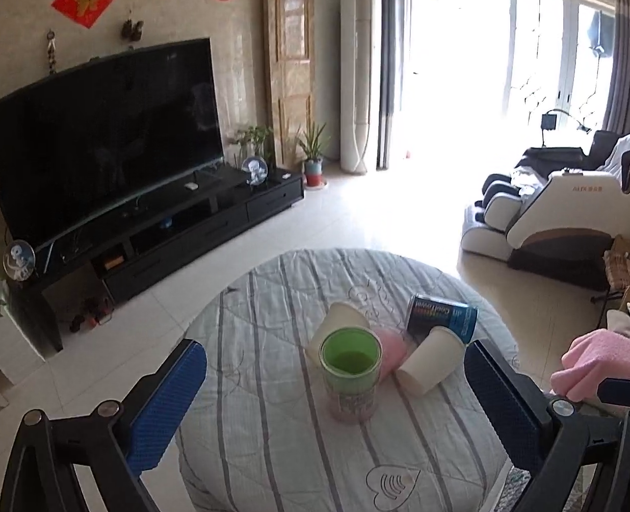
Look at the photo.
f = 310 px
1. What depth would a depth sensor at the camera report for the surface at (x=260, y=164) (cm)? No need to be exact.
211
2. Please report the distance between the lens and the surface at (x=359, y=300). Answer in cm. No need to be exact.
57
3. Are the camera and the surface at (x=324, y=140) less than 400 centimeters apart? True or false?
true
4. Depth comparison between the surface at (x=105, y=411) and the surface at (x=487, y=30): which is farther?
surface at (x=487, y=30)
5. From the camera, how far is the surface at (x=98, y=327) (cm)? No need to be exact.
141
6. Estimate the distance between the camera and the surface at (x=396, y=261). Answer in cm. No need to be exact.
66
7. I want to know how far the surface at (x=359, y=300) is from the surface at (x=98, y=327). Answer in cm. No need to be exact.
157
